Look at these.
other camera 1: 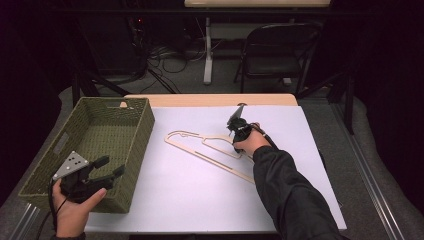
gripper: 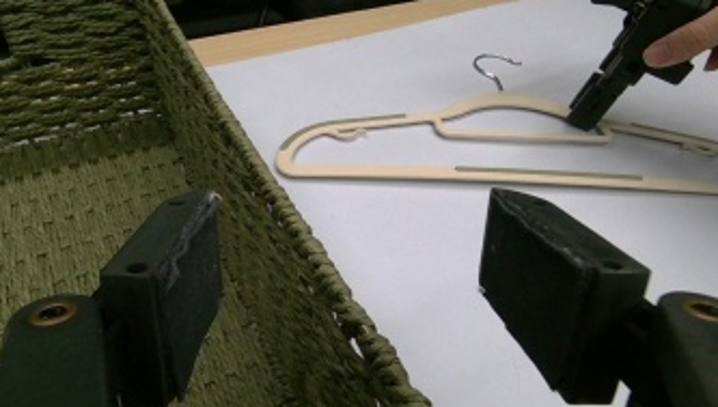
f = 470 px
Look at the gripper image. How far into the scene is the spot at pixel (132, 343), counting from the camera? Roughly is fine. 3 inches.
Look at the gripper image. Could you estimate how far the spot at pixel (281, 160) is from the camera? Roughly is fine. 14 inches.
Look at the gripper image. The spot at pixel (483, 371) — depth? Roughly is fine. 10 inches.
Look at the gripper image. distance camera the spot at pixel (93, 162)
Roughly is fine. 13 inches.
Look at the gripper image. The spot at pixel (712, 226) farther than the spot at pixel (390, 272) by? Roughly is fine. 3 inches.
